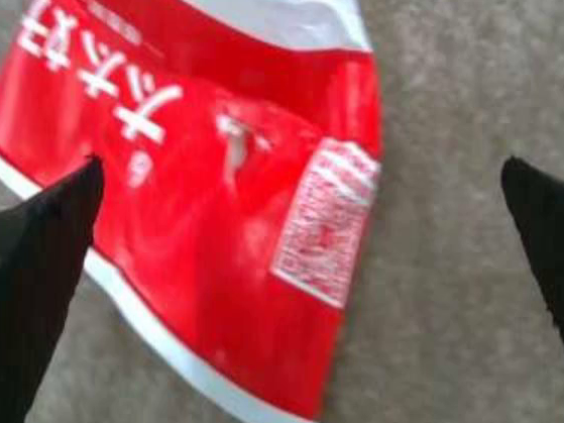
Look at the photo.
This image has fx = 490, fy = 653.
**what is distance of the red-white packet near (185,159) to the camera**
0.167 m

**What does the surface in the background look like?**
Speckled grey-brown

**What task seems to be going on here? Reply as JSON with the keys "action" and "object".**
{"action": "picking up", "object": "plastic packet"}

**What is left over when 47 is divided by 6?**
5

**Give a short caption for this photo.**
Red and white plastic packet between dark gripper fingers

